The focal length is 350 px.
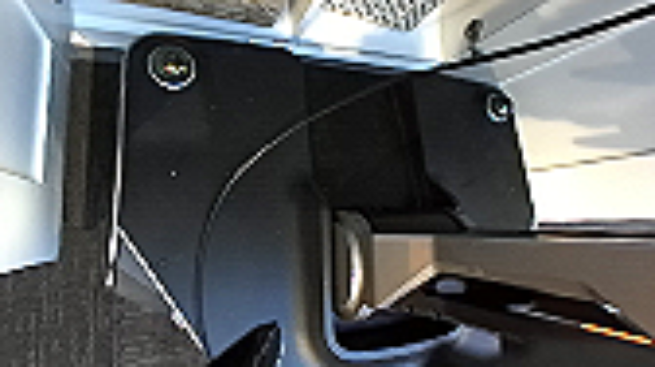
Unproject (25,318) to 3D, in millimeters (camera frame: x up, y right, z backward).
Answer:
(-201, -479, -559)

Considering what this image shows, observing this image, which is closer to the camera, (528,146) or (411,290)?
(411,290)

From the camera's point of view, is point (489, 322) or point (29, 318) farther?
point (29, 318)

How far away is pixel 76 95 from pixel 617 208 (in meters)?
0.965

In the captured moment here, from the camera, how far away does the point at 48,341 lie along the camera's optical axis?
56.8 cm

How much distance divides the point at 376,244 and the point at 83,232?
531mm

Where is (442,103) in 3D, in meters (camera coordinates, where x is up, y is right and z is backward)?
(0.154, 0.205, -0.599)

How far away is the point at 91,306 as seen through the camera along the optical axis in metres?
0.597

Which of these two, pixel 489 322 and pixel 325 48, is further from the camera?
pixel 325 48

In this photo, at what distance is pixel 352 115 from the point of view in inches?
22.23

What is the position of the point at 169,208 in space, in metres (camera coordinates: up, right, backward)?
(-0.017, -0.172, -0.391)

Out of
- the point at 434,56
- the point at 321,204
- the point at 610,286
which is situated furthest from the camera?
the point at 434,56

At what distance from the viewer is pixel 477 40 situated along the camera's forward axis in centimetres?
77.7

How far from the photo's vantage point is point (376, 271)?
350 mm

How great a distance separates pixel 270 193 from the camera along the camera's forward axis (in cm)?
44.1

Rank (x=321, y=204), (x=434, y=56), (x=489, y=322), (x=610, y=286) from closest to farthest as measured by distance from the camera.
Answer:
(x=610, y=286) < (x=489, y=322) < (x=321, y=204) < (x=434, y=56)

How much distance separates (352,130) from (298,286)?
0.263 metres

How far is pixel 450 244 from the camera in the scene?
28.0cm

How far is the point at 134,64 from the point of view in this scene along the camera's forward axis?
1.337 feet

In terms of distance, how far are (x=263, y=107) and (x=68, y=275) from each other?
450 mm

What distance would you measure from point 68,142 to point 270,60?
0.400 metres

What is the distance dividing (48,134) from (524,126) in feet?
2.665

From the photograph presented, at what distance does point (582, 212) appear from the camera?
648 millimetres
